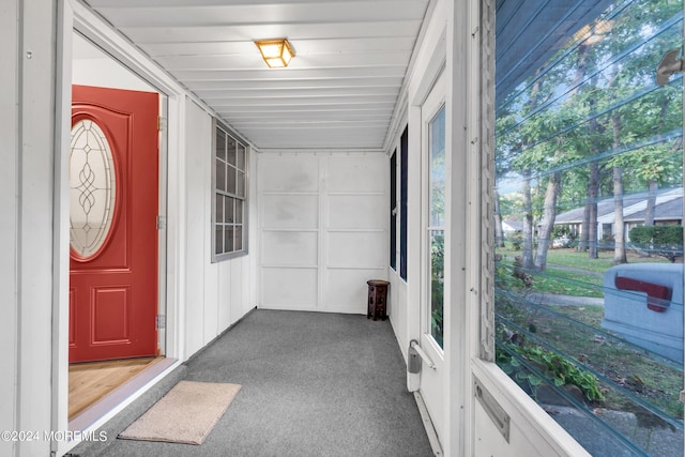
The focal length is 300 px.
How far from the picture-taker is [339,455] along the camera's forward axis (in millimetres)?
1724

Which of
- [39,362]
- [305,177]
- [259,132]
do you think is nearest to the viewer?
[39,362]

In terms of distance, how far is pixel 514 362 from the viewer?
3.32 ft

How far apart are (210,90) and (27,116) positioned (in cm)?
160

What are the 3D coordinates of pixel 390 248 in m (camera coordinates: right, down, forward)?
(0.71, 0.30, 4.49)

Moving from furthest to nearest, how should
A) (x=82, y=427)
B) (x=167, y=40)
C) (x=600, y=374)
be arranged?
(x=167, y=40)
(x=82, y=427)
(x=600, y=374)

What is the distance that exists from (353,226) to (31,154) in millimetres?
3633

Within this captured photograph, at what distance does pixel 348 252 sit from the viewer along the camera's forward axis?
466 cm

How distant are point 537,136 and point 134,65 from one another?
2643mm

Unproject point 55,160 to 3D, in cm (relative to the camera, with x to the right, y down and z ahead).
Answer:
(-148, -35, 154)

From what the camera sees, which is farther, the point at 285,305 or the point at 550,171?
the point at 285,305

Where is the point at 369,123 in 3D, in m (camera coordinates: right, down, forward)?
(0.33, -1.25, 3.58)

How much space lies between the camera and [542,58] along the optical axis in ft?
2.80

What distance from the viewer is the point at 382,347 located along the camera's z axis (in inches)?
128

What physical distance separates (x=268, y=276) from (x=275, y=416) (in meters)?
2.85

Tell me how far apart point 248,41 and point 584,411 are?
2484 millimetres

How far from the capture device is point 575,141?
0.73m

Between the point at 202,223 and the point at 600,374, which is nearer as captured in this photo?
the point at 600,374

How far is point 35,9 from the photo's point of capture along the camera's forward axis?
143 centimetres

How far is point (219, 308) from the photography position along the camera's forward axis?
3467mm

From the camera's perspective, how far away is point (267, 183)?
186 inches

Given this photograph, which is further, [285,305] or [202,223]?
[285,305]

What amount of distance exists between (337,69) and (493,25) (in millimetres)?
1486
